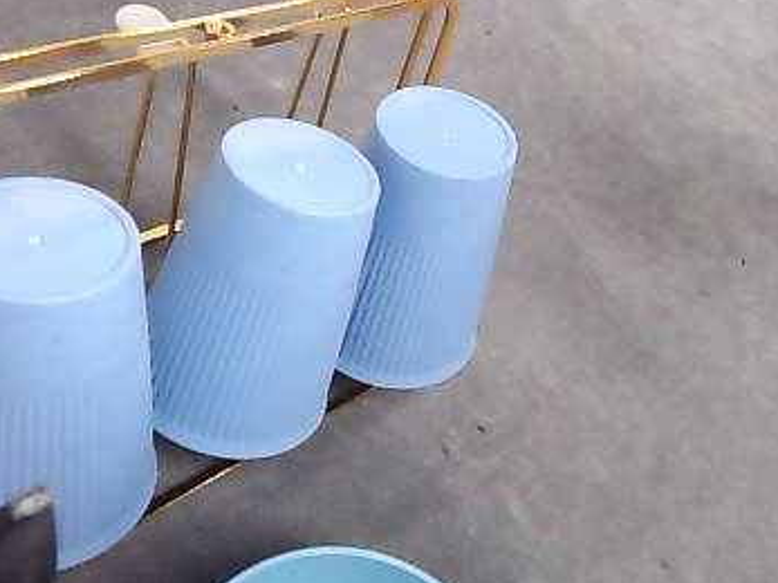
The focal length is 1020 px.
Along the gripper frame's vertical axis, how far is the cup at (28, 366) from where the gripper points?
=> 0.055 meters down
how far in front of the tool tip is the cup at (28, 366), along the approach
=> 0.155 meters
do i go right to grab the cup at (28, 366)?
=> No
